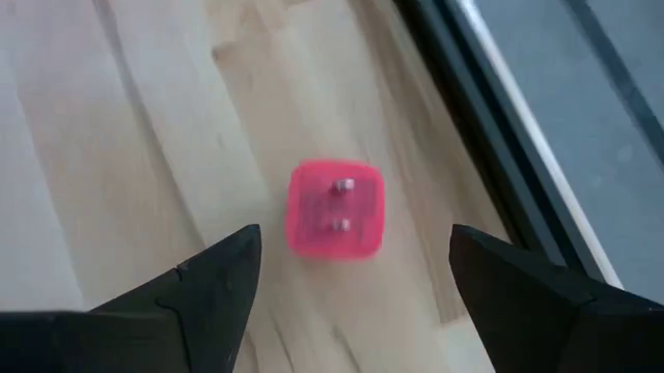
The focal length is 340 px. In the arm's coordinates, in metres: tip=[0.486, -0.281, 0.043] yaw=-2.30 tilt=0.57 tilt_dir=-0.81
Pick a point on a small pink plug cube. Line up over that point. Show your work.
Small pink plug cube: at (335, 216)
Spot straight below the gripper: (360, 242)
Offset right in the picture ≈ -0.009 m
Offset up in the picture ≈ 0.008 m
Picture right, in the arm's axes = (cos(yaw), sin(yaw)) = (cos(-2.30), sin(-2.30)) = (-0.666, -0.746)
Picture up, in the arm's axes = (-sin(yaw), cos(yaw)) = (0.746, -0.666)
Move = offset right × picture right + offset up × picture up = -0.009 × (-0.666, -0.746) + 0.008 × (0.746, -0.666) = (0.012, 0.001) m
Target = tip + move = (0.486, -0.281) + (0.012, 0.001) = (0.498, -0.280) m
Length of the move = √(0.012² + 0.001²) = 0.012 m
Lined up already (within 0.02 m)? 0.012 < 0.02, so yes
